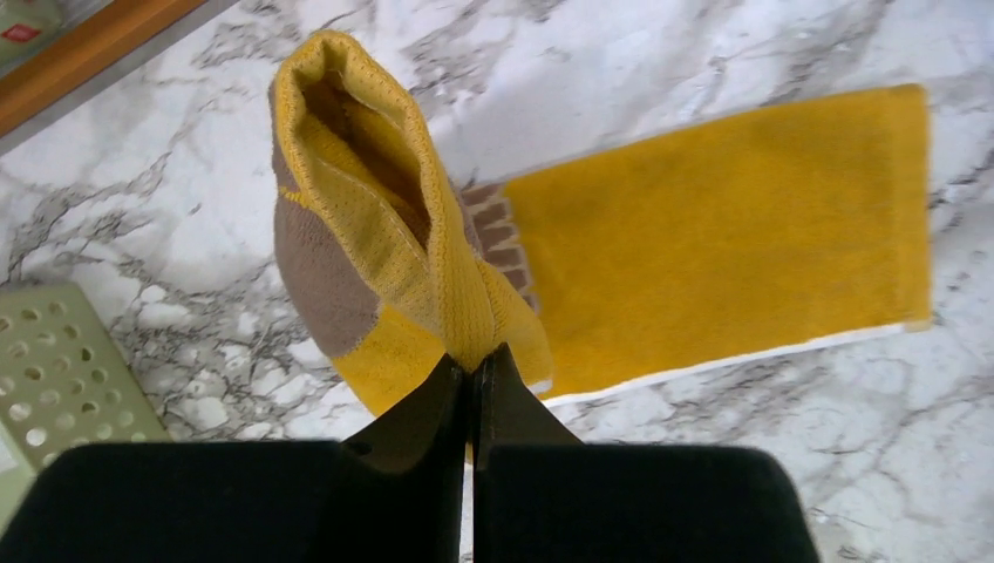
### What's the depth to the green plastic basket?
27.6 cm

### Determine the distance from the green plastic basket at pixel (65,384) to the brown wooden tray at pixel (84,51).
17.6 cm

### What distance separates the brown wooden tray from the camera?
25.5 cm

